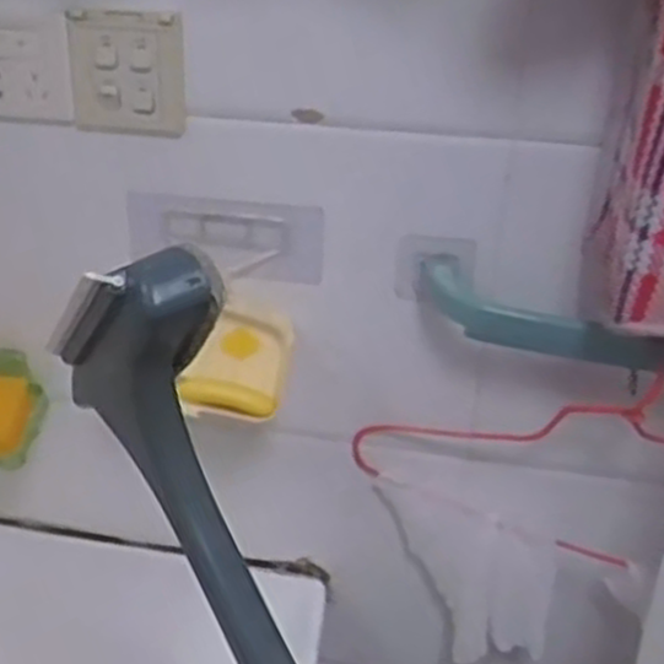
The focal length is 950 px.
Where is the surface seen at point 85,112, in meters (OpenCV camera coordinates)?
(-0.190, -0.169, 0.705)

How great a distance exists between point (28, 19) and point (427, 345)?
419mm

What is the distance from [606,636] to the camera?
0.941m

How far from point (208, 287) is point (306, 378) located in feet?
1.757

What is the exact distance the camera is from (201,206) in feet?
2.445

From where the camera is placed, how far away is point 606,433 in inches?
32.37

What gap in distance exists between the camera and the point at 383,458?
2.882 feet

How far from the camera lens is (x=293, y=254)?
777 mm

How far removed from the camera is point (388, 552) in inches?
37.12

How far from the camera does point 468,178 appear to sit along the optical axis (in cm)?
73.1

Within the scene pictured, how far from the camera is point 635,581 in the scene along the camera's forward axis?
847 mm

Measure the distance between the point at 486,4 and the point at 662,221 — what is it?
193mm

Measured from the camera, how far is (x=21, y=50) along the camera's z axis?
2.267 ft

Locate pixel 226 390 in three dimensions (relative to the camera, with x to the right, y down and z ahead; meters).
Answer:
(-0.085, 0.045, 0.759)

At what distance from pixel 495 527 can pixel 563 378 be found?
16.6cm

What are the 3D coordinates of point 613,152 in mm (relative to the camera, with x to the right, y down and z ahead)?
(195, -127, 681)
